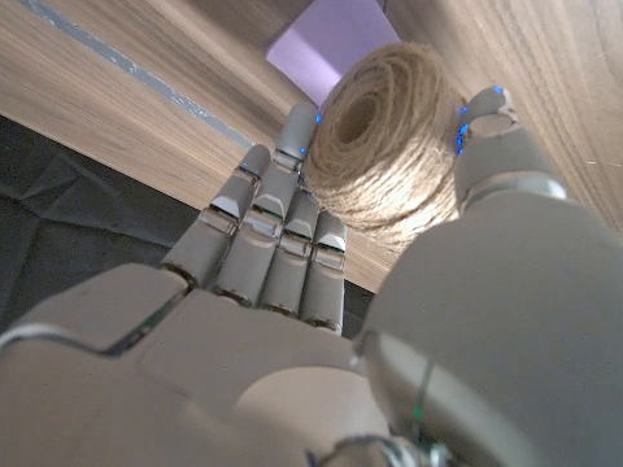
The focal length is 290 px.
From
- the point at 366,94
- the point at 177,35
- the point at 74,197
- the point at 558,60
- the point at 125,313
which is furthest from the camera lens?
the point at 74,197

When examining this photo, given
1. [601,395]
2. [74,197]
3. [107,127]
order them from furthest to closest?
[74,197] > [107,127] > [601,395]

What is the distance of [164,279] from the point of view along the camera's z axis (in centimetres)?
7.6

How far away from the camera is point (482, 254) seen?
0.052m

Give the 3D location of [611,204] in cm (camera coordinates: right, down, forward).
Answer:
(28.8, -2.5, 29.7)

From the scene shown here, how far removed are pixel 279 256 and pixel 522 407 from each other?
90 mm

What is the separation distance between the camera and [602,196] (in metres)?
0.290

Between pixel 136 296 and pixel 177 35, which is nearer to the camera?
pixel 136 296

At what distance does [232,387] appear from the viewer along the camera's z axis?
5.7 cm

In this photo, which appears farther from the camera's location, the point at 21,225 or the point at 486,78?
the point at 21,225

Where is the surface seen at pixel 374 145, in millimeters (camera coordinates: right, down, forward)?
(21, -27, 100)

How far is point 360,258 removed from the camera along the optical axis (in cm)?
60.0

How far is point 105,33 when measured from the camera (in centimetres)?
22.7

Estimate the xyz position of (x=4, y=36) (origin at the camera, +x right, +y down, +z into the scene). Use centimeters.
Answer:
(-27.9, -16.5, 25.0)

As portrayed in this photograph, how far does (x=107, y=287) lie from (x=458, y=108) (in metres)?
0.116

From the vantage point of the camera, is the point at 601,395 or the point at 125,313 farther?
the point at 125,313

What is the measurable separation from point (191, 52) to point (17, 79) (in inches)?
9.31

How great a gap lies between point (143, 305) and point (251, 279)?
4.2cm

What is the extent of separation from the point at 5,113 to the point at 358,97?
0.504 metres

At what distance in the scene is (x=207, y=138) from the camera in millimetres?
328

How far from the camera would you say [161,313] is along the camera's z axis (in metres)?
0.068

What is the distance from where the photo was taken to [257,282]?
106 mm
